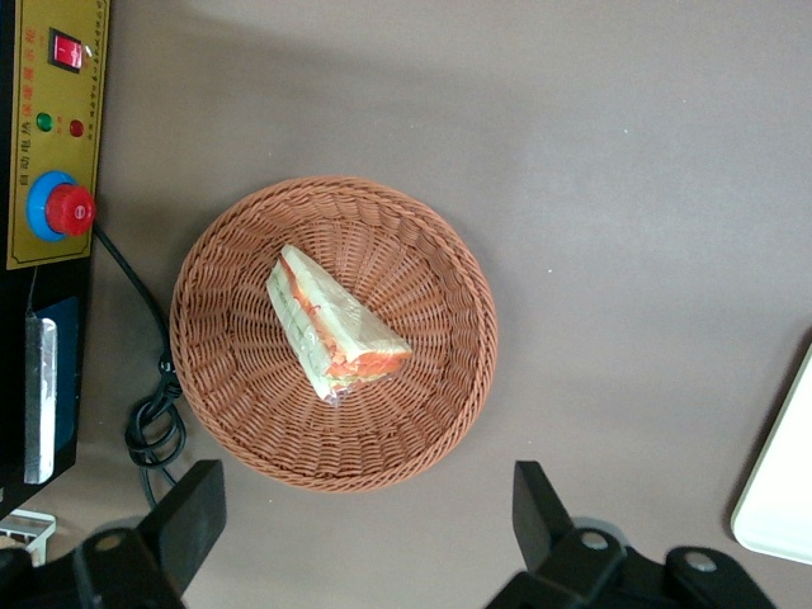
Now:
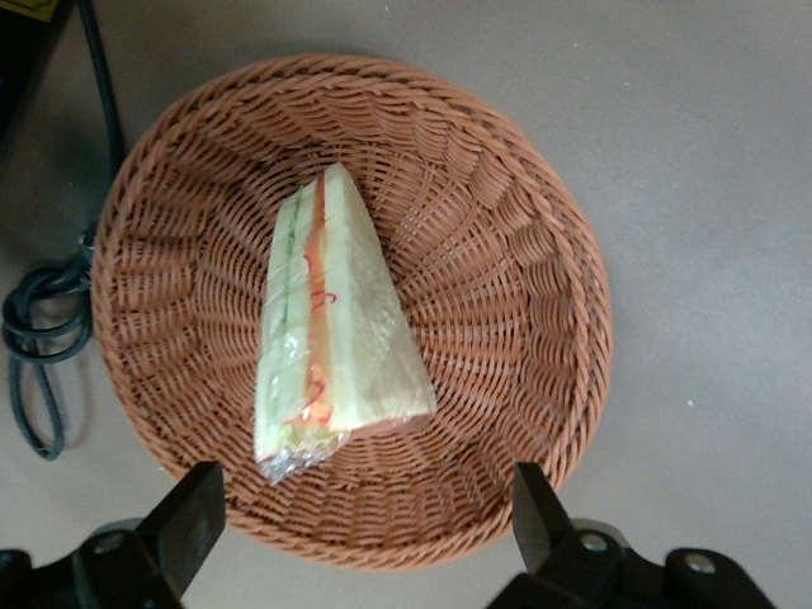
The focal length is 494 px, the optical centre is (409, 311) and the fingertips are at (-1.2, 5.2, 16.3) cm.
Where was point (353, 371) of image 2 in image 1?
[345, 331]
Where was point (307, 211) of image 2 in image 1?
[282, 277]
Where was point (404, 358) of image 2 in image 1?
[375, 325]
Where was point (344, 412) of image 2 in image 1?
[351, 350]
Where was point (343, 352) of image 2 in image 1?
[335, 325]
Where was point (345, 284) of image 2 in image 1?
[321, 297]
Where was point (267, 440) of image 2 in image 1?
[322, 387]
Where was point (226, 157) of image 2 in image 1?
[223, 274]
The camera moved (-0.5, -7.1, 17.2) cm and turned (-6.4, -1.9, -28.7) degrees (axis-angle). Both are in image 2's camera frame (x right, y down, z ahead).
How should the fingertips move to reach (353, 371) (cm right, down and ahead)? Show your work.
In image 1: (345, 331)
Lens distortion: small
With the camera's turn undone = (345, 331) rotated by (6.4, 1.9, 28.7) degrees = (372, 249)
Shift in y = 249 − 371 = -122 px
Pixels from centre = 249 − 311 = -62 px
Depth = (focal length × move down − pixels from centre × move ahead) ÷ shift = (494 × (-7.1) − (-62) × 17.2) ÷ (-122) = (-3507.4 − (-1066.4)) ÷ (-122) = -2441 ÷ (-122) = 20.0 cm
Right of the camera = (x − centre x) × depth ÷ focal length = (353 − 409) × 20.0 ÷ 494 = -2.3 cm
Down from the camera = (y − centre y) × depth ÷ focal length = (371 − 311) × 20.0 ÷ 494 = 2.4 cm
From the fingertips = (right, down, depth) − fingertips = (-2.3, 2.4, 20.0) − (-1.2, 5.2, 16.3) = (-1.1, -2.8, 3.7) cm
Would closing now pinch that exact spot? no
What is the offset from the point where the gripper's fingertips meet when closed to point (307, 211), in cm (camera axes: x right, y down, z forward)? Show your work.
In image 1: (282, 277)
Lens distortion: small
With the camera's turn undone = (282, 277) rotated by (6.4, 1.9, 28.7) degrees = (342, 170)
Shift in y = 170 − 211 = -41 px
Pixels from centre = 170 − 311 = -141 px
Depth = (focal length × move down − pixels from centre × move ahead) ÷ shift = (494 × (-7.1) − (-141) × 17.2) ÷ (-41) = (-3507.4 − (-2425.2)) ÷ (-41) = -1082.2 ÷ (-41) = 26.4 cm
Right of the camera = (x − centre x) × depth ÷ focal length = (307 − 409) × 26.4 ÷ 494 = -5.5 cm
Down from the camera = (y − centre y) × depth ÷ focal length = (211 − 311) × 26.4 ÷ 494 = -5.3 cm
From the fingertips = (right, down, depth) − fingertips = (-5.5, -5.3, 26.4) − (-1.2, 5.2, 16.3) = (-4.3, -10.5, 10.1) cm
Would closing now pinch that exact spot? no
